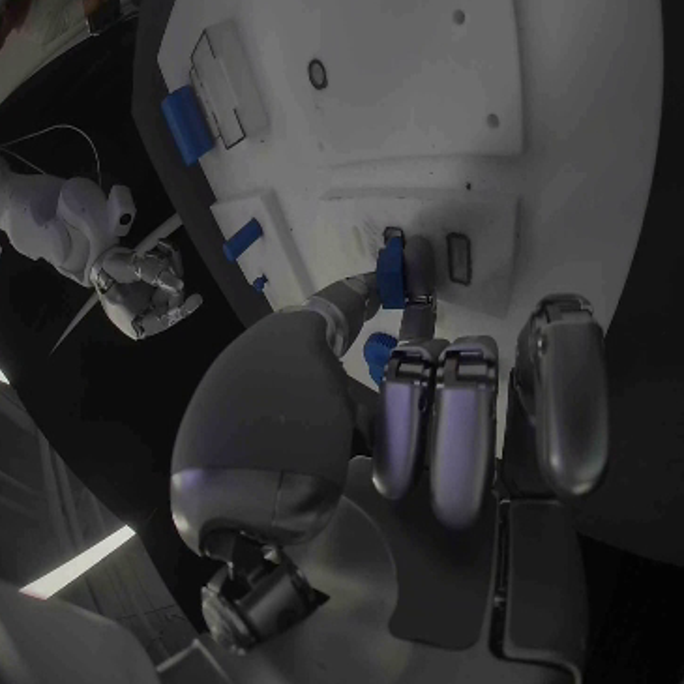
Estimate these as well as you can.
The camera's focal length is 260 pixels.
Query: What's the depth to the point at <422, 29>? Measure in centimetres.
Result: 5.9
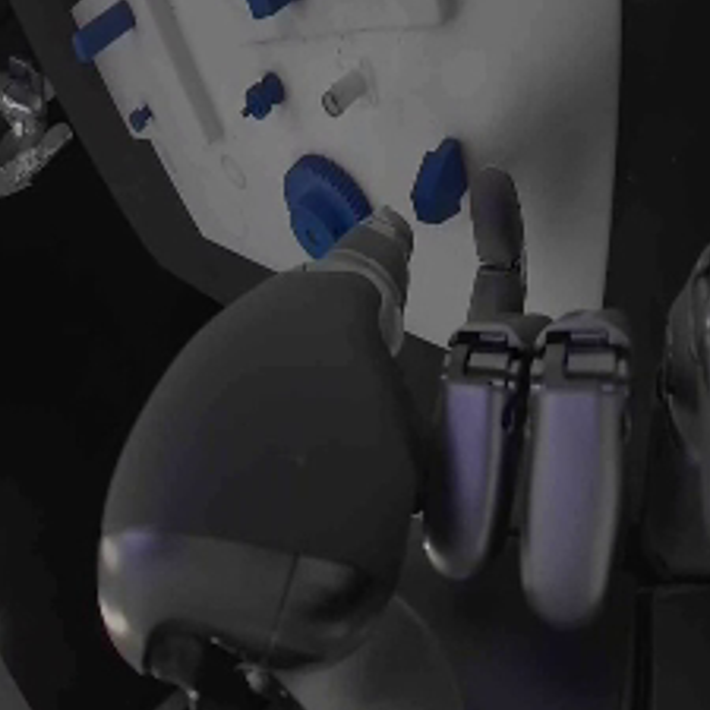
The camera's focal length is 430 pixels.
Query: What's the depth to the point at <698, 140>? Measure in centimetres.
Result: 9.4
